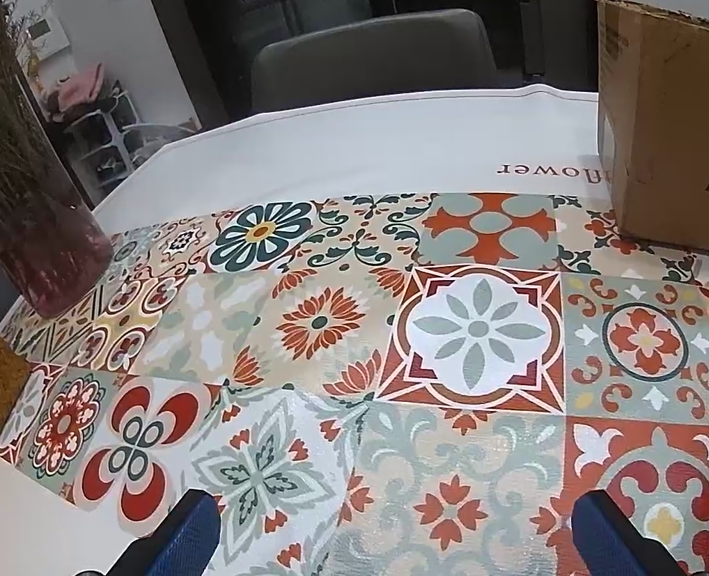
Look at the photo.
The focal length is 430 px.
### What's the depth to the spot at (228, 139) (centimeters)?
~60.7cm

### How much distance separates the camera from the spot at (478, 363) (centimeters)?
~20.3cm

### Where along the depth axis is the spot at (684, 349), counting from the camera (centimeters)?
~17.3cm

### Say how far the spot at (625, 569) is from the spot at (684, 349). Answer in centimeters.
~16.2cm

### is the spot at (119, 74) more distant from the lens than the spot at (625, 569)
yes

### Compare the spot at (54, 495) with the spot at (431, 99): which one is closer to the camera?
the spot at (54, 495)

